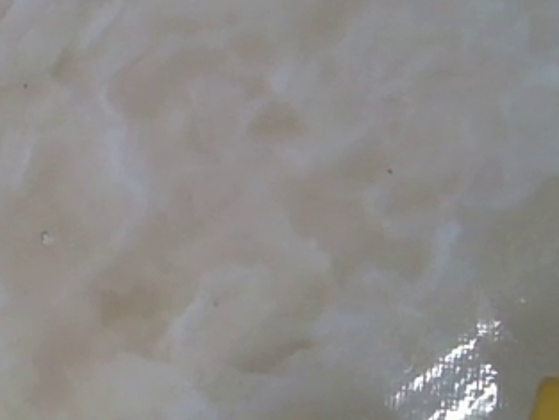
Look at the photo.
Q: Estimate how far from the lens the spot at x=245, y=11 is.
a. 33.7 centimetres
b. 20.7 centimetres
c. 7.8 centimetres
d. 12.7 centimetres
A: b. 20.7 centimetres
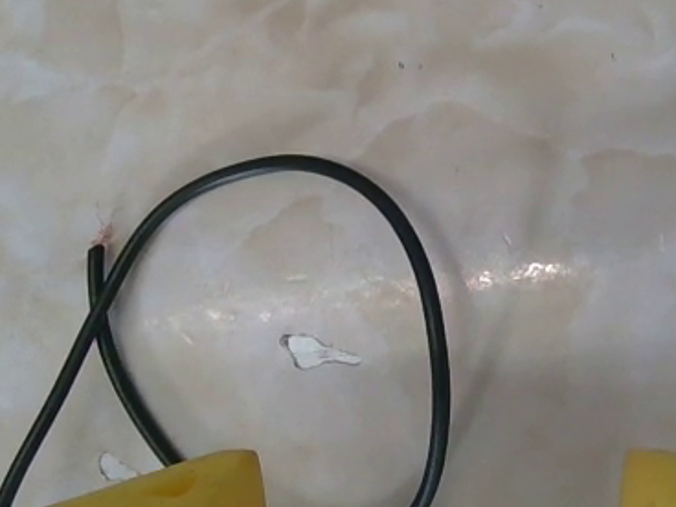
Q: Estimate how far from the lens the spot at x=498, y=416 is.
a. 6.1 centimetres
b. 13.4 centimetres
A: b. 13.4 centimetres
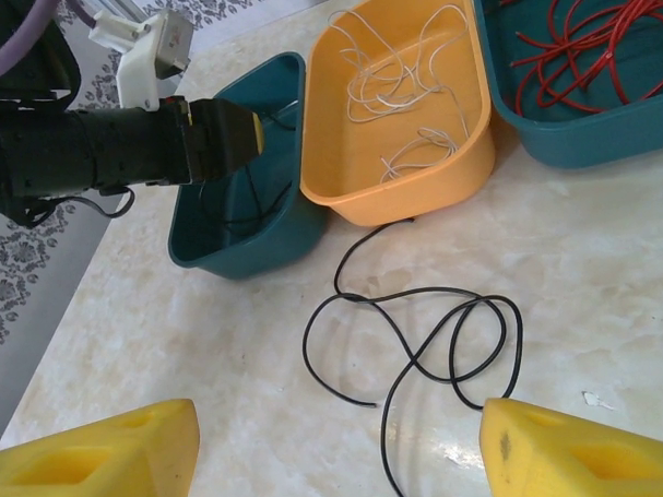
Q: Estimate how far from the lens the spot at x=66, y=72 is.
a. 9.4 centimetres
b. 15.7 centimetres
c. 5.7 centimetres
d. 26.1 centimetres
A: d. 26.1 centimetres
